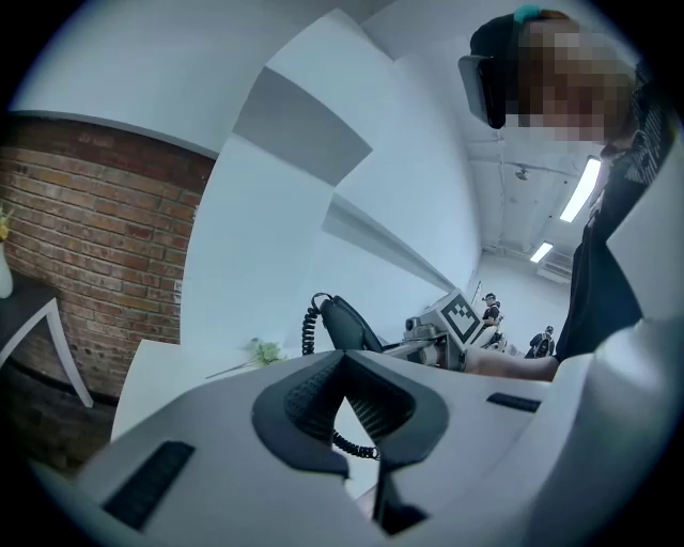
[INFO] true distance the surface at (378, 244) to the surface at (222, 260): 746 mm
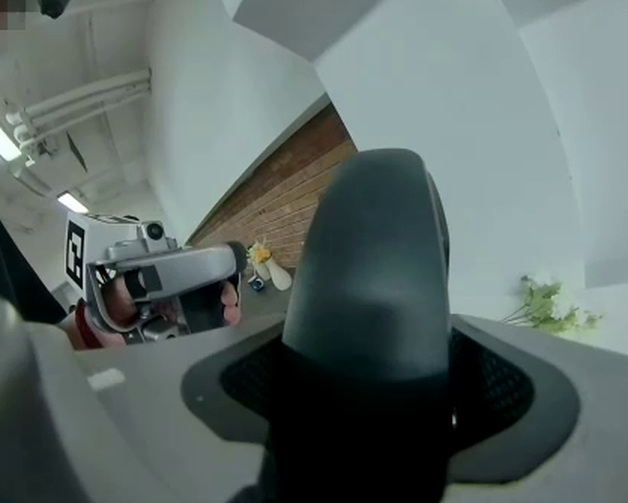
[INFO] true distance the surface at (217, 271) to the handset at (370, 292): 121 mm
